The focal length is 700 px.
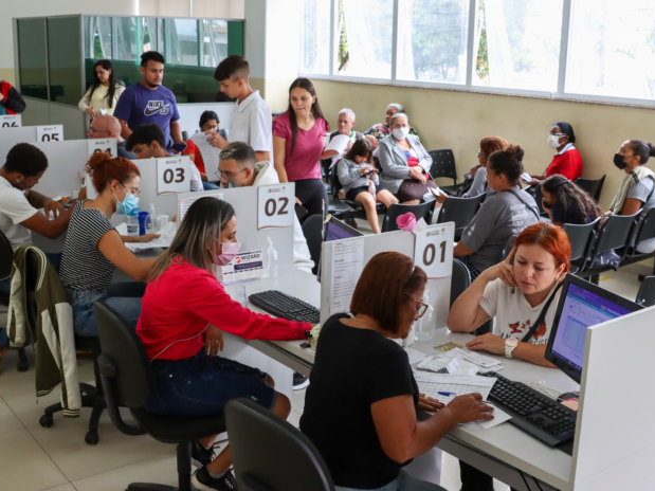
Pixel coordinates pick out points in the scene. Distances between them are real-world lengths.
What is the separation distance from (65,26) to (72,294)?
210 inches

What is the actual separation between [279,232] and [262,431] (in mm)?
1781

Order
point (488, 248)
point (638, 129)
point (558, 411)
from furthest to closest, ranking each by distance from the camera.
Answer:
point (638, 129) → point (488, 248) → point (558, 411)

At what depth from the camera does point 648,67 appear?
6005 mm

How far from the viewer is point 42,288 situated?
2684 mm

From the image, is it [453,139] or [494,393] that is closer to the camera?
[494,393]

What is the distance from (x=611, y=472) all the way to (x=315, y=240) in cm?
216

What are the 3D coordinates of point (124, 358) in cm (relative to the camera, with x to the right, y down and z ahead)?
(-64, 35, 218)

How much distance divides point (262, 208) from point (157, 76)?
8.79 ft

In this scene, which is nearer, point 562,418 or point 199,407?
point 562,418

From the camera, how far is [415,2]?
27.3 feet

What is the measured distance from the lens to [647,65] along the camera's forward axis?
6017 mm

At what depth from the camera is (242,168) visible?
349 cm

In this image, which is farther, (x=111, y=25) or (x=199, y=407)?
(x=111, y=25)

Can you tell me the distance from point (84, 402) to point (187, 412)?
1121 mm

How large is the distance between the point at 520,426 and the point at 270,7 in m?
8.45

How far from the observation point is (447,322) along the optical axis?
99.4 inches

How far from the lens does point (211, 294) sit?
7.63 feet

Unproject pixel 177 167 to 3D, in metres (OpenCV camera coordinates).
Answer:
(-0.89, -0.46, 4.12)

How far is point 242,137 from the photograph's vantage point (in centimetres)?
429

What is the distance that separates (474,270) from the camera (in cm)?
382

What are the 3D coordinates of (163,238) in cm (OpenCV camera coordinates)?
(-85, -4, 360)

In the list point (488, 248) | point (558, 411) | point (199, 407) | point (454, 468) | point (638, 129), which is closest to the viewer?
point (558, 411)
